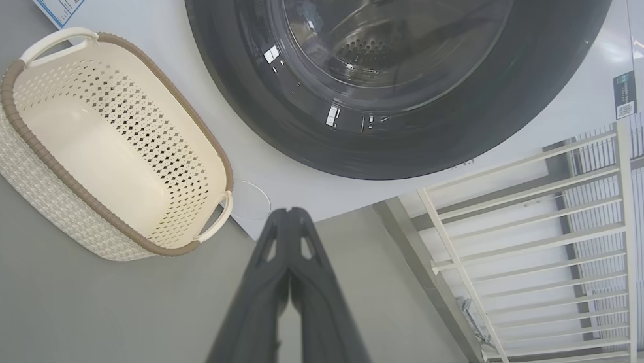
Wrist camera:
**in this photo, which way does the washing machine at (383,58) have to slide to end up at the basket at (104,150): right or left?**
left

**Is the basket at (104,150) less than 6 in wide from edge to edge? Reply YES or NO.**
NO

**can you tell me if the washing machine at (383,58) is down or up from the basket at (104,150) in the picture?**
up

